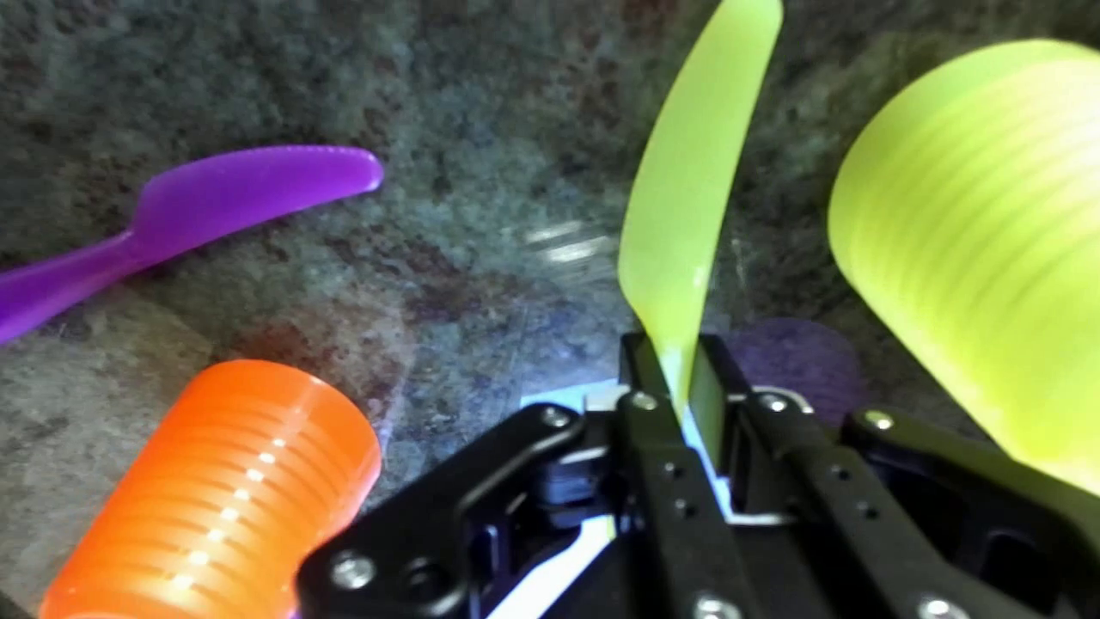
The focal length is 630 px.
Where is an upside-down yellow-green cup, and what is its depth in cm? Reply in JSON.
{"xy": [989, 249], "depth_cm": 11.3}
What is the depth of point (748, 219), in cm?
17.5
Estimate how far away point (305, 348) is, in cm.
21.4
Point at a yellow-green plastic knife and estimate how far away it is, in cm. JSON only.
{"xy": [695, 188], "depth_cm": 14.6}
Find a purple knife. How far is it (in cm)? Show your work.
Location: (232, 197)
Opposite edges: (158, 175), (189, 249)
Size in pixels = sqrt((189 - 158)^2 + (249 - 175)^2) = 80 px
True size: about 2.3 cm
Depth = focal length * true size / size in pixels = 630 * 2.3 / 80 = 18.1 cm
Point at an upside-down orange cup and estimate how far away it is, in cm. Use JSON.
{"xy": [223, 498], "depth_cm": 18.1}
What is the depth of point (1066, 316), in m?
0.098
